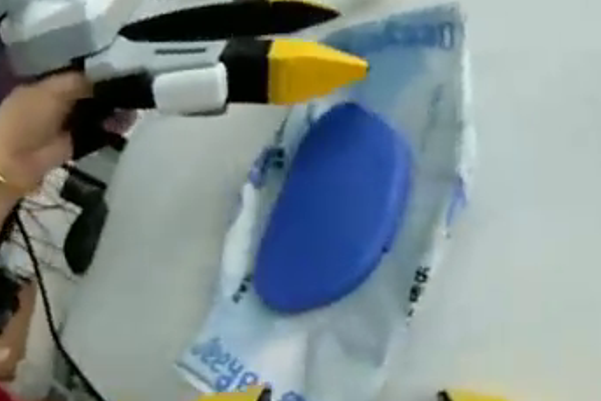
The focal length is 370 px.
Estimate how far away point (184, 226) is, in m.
0.25
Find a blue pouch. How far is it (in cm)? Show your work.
Pixel: (337, 212)
Endpoints: (296, 312), (378, 113)
Span in the image = √((378 - 296)² + (312 - 113)²) = 215 px
Real span ≈ 9.8 cm
Distance from the camera = focal length · real span / span in the image = 370 · 9.8 / 215 = 16.9 cm
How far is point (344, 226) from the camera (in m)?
0.16
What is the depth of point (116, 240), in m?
0.33
